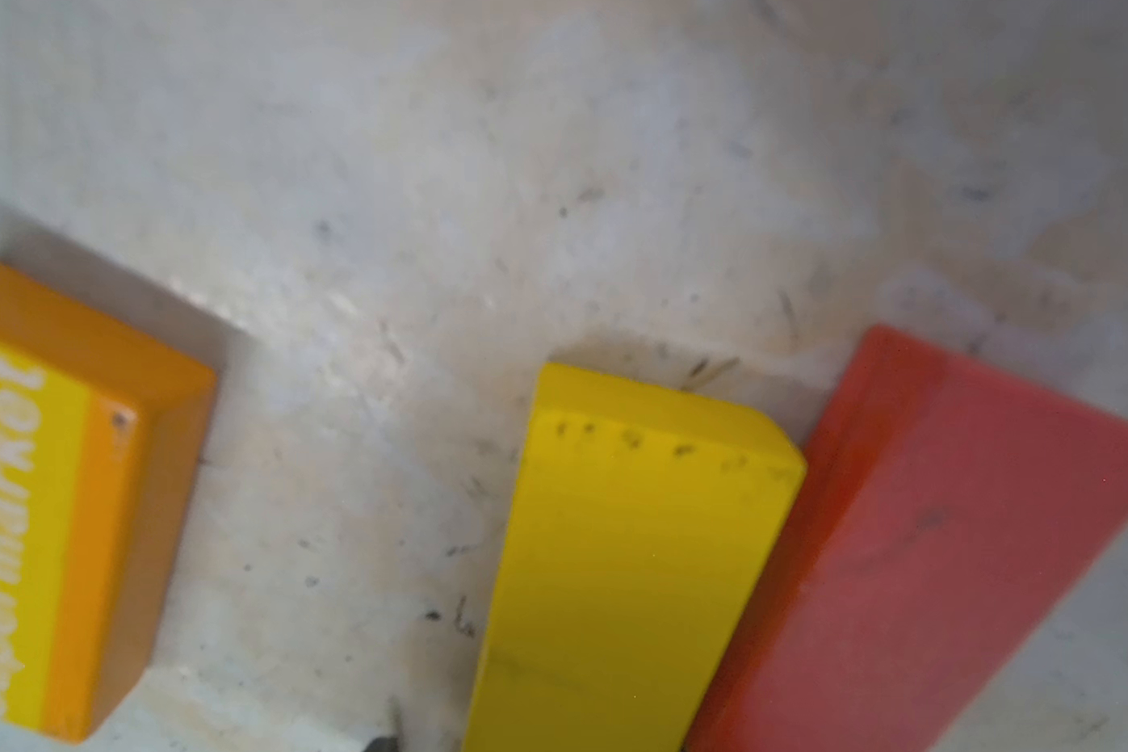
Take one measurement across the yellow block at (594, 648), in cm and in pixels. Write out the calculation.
Actual size ≈ 2.8 cm
Edges: (488, 625), (713, 674)
Size in pixels = sqrt((713 - 488)^2 + (674 - 625)^2) = 230 px
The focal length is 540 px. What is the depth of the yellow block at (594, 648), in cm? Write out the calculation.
Depth = focal length * actual size / size in pixels = 540 * 2.8 / 230 = 6.6 cm
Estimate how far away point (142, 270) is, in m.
0.063
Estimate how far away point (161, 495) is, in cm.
6.7
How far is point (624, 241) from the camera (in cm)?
6.0
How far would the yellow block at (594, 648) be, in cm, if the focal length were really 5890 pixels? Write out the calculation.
Depth = focal length * actual size / size in pixels = 5890 * 2.8 / 230 = 71.7 cm
